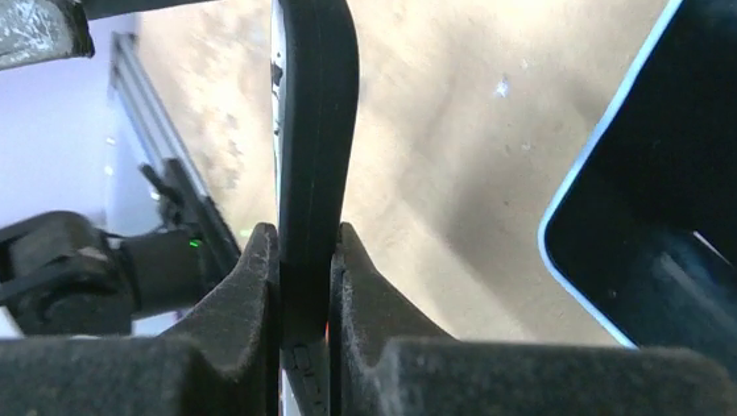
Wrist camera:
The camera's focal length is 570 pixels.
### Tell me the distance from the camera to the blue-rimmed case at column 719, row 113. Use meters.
roughly 0.143 m

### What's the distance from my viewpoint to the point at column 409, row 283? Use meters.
roughly 0.268 m

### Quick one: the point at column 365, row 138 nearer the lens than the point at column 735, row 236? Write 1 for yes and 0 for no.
0

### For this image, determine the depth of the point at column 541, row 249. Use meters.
roughly 0.191 m

